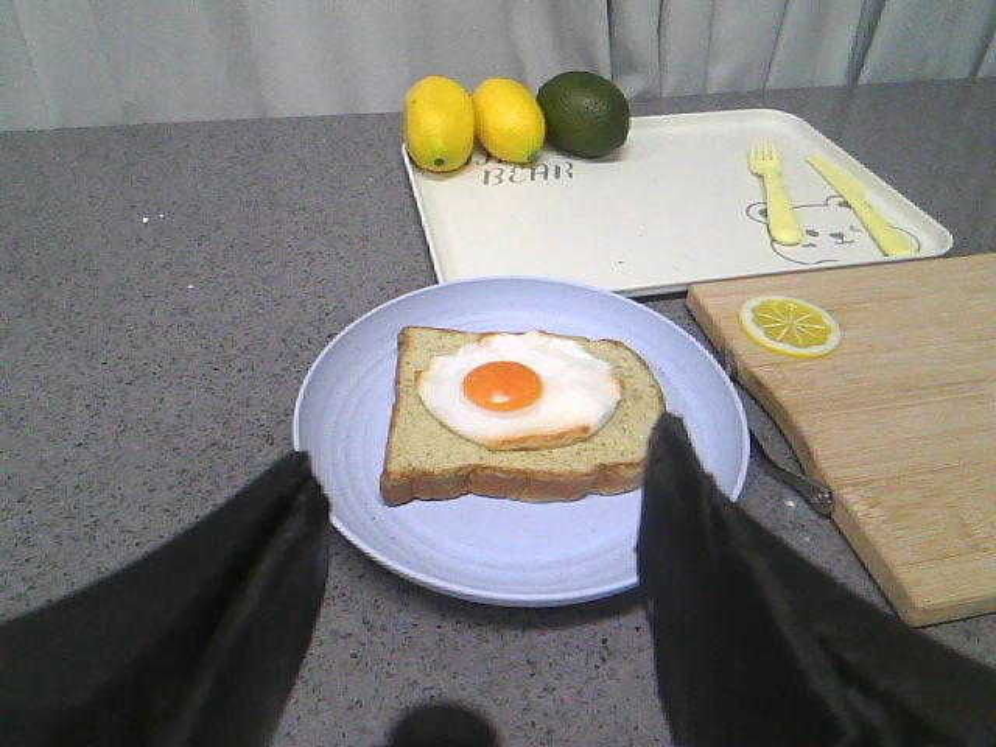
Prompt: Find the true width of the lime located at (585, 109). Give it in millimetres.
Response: about 71 millimetres

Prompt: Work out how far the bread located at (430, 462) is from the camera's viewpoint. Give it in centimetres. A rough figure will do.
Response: about 36 centimetres

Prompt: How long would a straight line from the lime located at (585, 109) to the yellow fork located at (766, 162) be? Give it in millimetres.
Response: about 164 millimetres

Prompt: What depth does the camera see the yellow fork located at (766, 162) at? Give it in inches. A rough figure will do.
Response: about 26 inches

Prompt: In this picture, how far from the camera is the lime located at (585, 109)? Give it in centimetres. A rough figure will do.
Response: about 64 centimetres

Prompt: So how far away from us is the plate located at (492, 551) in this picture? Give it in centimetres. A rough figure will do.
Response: about 35 centimetres

